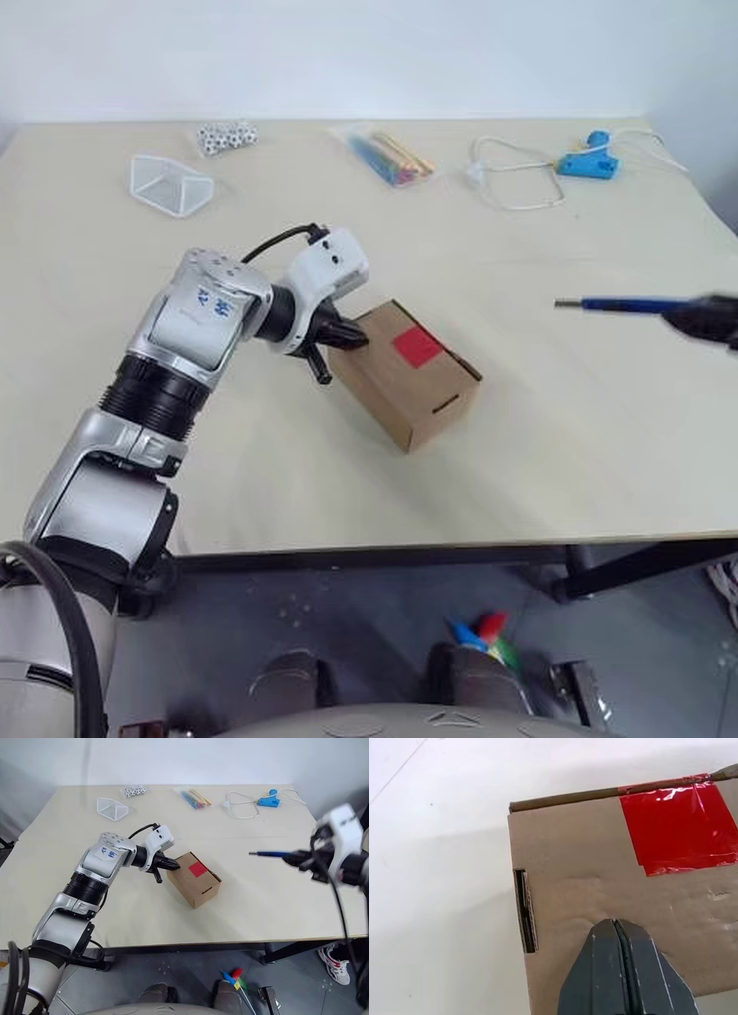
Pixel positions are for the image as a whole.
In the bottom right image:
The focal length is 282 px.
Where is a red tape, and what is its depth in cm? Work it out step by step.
Pixel: (680, 827)
Opposite edges: (631, 837), (733, 820)
Size in the image = √((733 − 631)² + (837 − 820)²) = 103 px
True size ≈ 4.5 cm
Depth = focal length × true size / size in the image = 282 × 4.5 / 103 = 12.3 cm
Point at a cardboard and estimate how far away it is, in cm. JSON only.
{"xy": [665, 901], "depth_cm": 10.6}
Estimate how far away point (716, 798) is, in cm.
12.2
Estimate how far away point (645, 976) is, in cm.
6.5
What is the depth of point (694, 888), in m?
0.11
